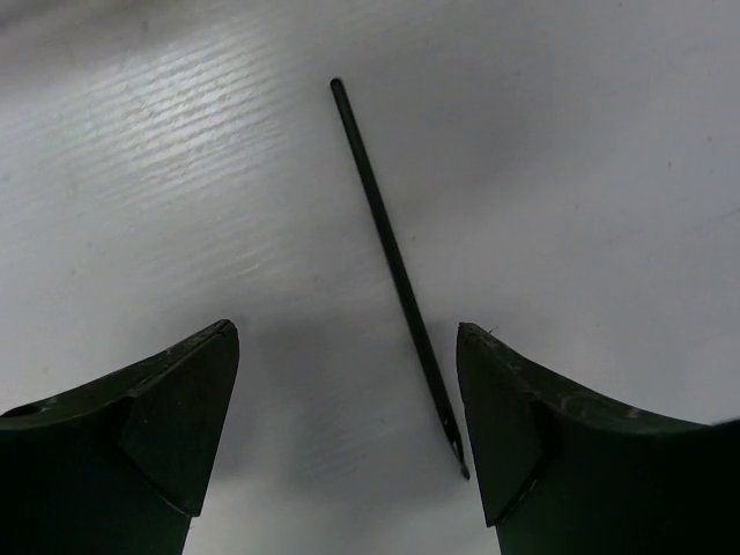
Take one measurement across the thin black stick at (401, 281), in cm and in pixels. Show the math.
Actual size ≈ 16.2 cm
Endpoints: (334, 78), (467, 477)
Size in the image = √((467 - 334)² + (477 - 78)²) = 421 px
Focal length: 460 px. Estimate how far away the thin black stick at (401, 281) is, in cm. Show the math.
Depth = focal length × actual size / size in the image = 460 × 16.2 / 421 = 17.7 cm
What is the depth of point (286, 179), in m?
0.15
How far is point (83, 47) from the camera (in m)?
0.14
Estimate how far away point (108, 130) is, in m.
0.14
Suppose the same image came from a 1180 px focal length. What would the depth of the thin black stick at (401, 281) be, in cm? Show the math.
Depth = focal length × actual size / size in the image = 1180 × 16.2 / 421 = 45.4 cm
